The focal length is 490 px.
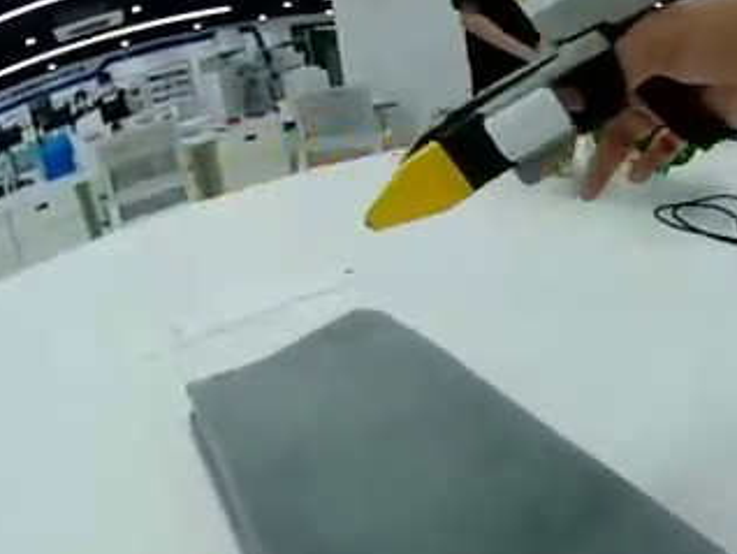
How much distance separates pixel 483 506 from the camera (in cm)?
24.2

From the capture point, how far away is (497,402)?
1.040 ft

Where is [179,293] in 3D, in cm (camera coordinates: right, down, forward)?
(-23.6, 1.5, 58.6)

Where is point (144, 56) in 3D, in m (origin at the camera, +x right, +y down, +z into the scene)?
(-2.708, -2.804, 5.196)

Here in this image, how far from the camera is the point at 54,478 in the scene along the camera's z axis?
0.977ft

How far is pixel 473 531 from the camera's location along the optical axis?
0.748 ft

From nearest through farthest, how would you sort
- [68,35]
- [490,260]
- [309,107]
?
[490,260] → [309,107] → [68,35]

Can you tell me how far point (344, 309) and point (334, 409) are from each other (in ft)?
0.518

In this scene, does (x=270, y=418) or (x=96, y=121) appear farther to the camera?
(x=96, y=121)

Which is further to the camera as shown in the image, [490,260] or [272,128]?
[272,128]

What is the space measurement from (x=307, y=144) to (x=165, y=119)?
831 mm

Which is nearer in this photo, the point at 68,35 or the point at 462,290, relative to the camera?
the point at 462,290

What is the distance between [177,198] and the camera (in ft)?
8.378

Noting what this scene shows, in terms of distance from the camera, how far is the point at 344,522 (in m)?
0.249

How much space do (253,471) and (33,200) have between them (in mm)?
2591

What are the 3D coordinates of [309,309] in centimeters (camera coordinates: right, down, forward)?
(-6.0, 3.2, 49.5)

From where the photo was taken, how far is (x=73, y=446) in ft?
1.092

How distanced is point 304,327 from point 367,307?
66mm

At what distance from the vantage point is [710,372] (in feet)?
1.056

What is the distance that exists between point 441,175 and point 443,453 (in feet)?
0.563

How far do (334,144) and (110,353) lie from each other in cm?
251.4

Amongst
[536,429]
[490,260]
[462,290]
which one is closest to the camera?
[536,429]

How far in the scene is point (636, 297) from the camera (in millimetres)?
440
